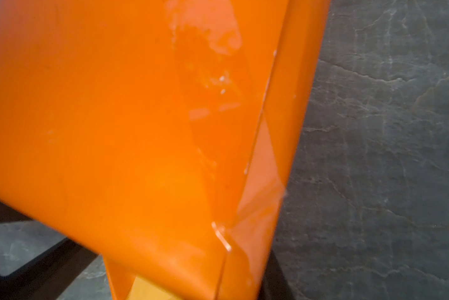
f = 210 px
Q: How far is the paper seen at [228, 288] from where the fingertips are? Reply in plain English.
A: 3.8 cm.
